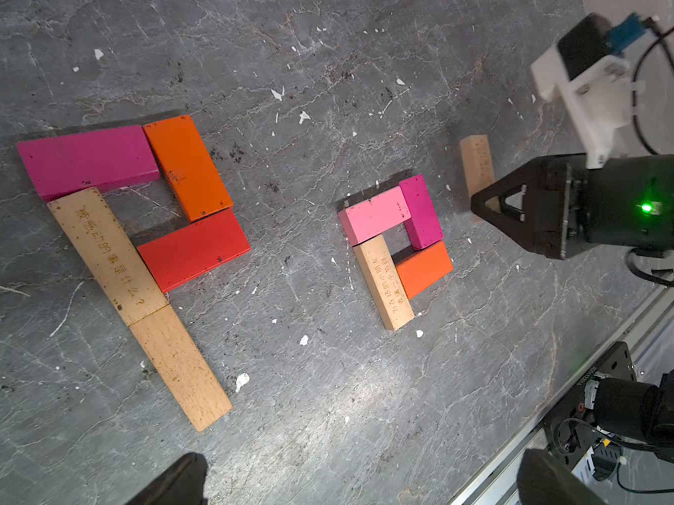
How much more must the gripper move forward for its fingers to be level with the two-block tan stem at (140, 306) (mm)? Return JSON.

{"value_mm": 111}

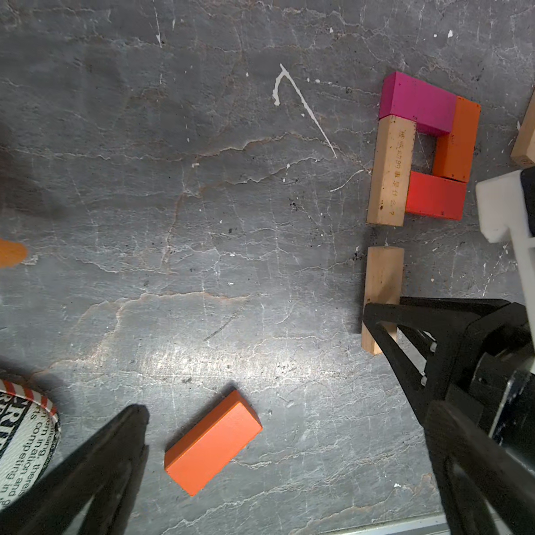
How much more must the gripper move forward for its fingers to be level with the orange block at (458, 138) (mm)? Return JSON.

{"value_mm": 196}

